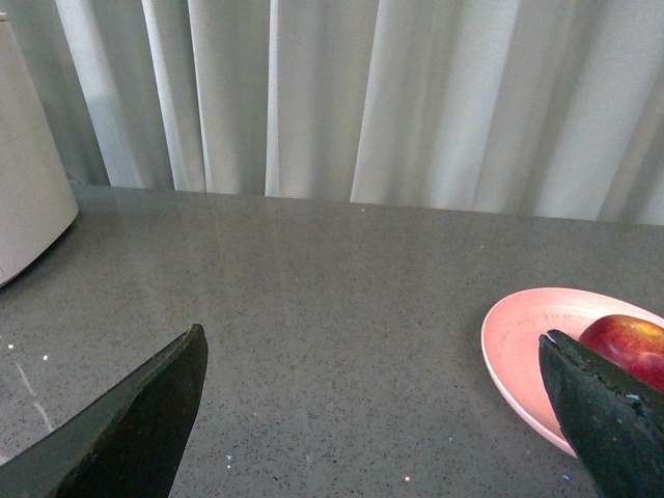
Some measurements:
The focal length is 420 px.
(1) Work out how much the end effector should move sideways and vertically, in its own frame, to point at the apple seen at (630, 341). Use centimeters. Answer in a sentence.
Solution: Move the gripper 24.1 cm to the right and 16.4 cm down.
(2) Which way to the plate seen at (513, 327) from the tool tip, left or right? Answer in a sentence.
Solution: In the photo, the plate seen at (513, 327) is found to the right of the gripper.
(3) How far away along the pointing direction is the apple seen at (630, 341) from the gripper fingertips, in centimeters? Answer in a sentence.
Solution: To be level with the apple seen at (630, 341), the gripper must still advance 18.2 cm.
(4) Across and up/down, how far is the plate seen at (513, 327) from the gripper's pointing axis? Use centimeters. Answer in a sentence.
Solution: The gripper should go 19.0 cm to the right and 22.4 cm down.
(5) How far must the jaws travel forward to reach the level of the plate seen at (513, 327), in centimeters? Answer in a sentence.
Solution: Depth-wise, along the approach, the plate seen at (513, 327) lies in front of the fingers by 27.3 cm.
